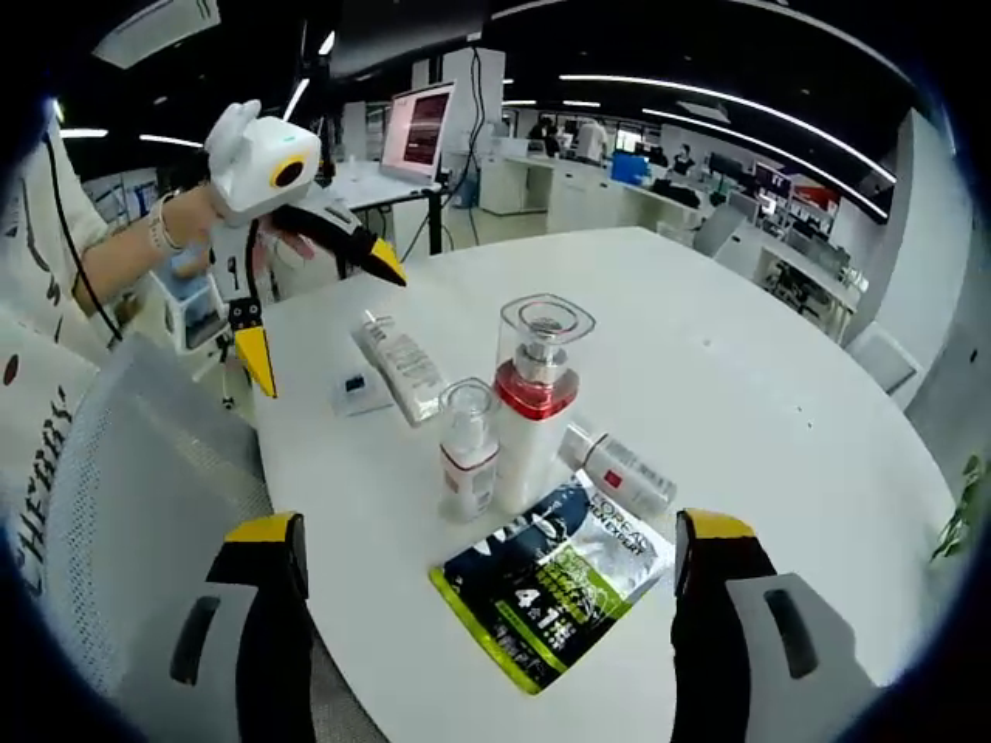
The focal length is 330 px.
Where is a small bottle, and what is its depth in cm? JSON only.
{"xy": [469, 445], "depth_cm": 17.3}
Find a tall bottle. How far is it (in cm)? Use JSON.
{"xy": [542, 328], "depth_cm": 14.1}
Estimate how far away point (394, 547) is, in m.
0.21
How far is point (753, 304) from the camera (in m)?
0.61
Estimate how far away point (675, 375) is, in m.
0.38
